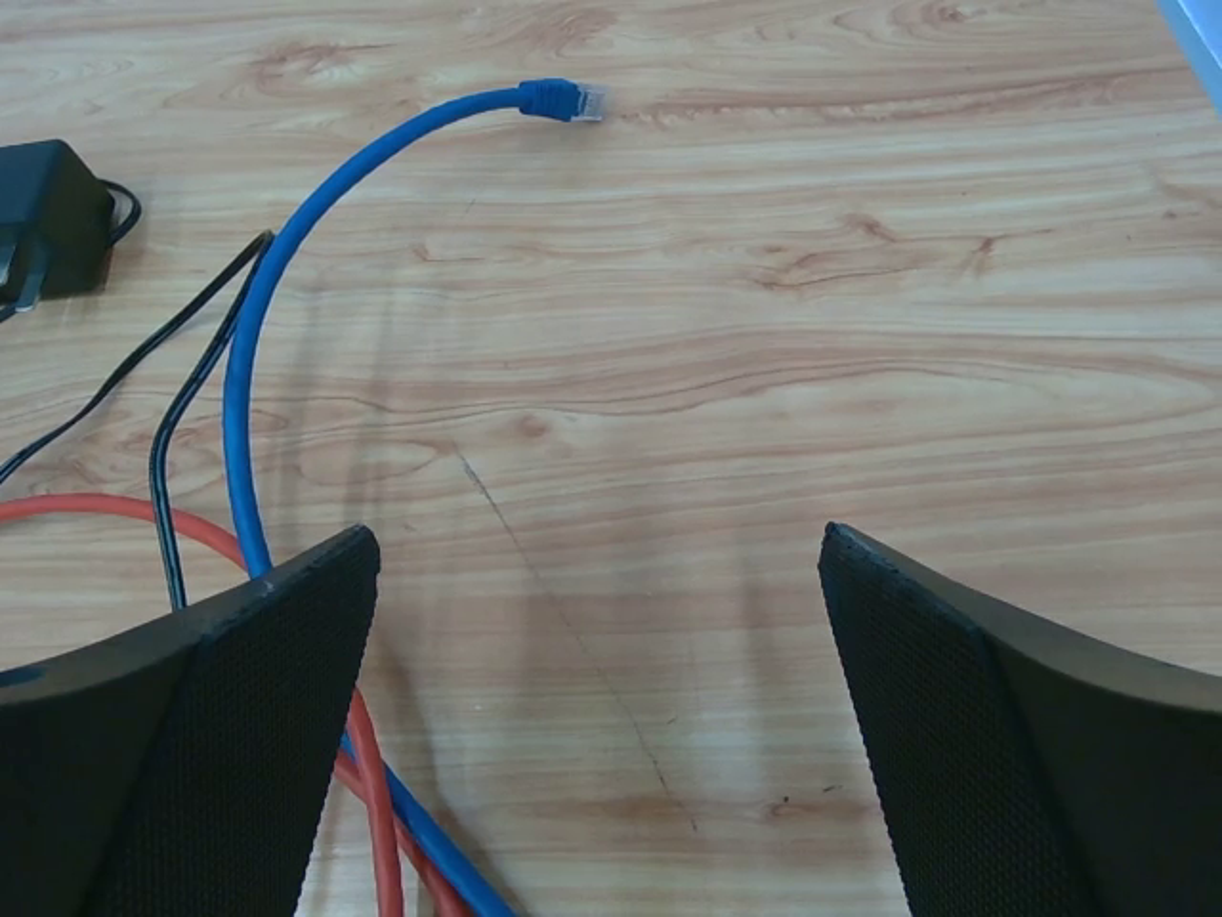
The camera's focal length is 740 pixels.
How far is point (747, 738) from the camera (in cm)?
19.1
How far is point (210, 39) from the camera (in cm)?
32.2
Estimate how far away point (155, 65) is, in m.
0.316
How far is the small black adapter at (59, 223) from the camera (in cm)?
24.8
